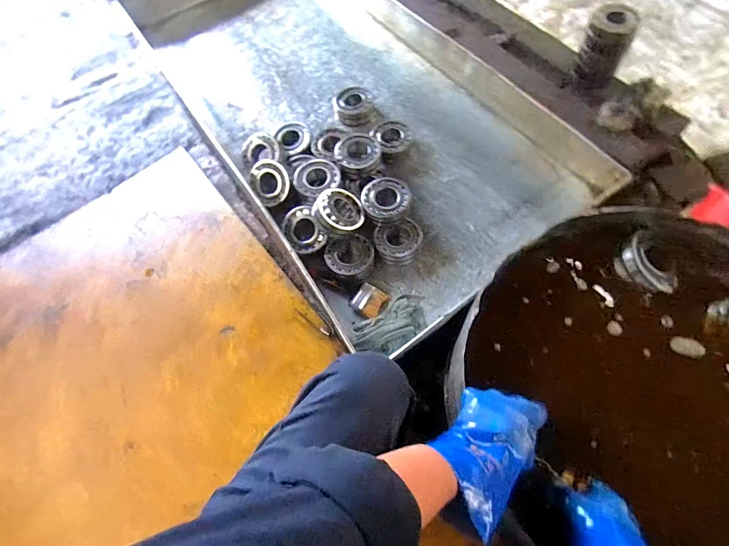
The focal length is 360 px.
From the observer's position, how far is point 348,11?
1.212 m

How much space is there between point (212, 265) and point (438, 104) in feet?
2.616

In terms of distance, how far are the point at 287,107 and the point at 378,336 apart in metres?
0.762

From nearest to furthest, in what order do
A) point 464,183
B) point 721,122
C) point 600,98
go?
point 464,183 < point 600,98 < point 721,122

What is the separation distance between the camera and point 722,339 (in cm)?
55.1

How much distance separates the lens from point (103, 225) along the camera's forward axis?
110.0cm

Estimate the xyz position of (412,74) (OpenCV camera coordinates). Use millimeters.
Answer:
(147, -608, 1108)

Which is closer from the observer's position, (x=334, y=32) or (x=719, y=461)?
(x=719, y=461)

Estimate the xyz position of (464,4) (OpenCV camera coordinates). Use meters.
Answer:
(0.338, -0.907, 1.223)

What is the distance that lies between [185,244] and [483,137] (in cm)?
89.9

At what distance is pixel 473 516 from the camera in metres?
0.356

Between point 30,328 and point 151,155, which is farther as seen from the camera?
point 151,155

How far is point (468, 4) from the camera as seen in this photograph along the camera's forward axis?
122.0 centimetres

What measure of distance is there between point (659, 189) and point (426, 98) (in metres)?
0.678

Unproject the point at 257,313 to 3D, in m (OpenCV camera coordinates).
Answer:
(-0.281, 0.108, 0.951)

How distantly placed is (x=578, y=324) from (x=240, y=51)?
1260mm

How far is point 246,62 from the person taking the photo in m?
1.174

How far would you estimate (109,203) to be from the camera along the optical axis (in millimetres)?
1132

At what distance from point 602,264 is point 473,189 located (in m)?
0.381

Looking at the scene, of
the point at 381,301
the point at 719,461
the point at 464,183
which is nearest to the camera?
the point at 719,461

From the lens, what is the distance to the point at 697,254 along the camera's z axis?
60.4cm

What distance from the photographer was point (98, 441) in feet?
2.847

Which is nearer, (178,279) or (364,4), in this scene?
(178,279)
